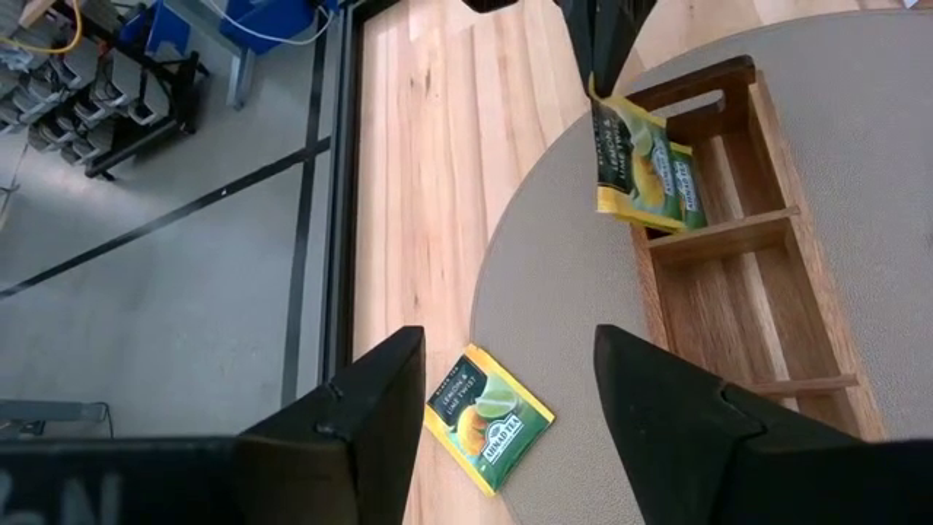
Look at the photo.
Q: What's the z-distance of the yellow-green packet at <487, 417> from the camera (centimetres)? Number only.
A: 30.3
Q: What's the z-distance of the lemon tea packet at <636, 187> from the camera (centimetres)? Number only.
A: 24.1
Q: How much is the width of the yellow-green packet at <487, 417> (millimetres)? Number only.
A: 73
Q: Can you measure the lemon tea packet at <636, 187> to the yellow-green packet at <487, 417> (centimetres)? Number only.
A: 16.8
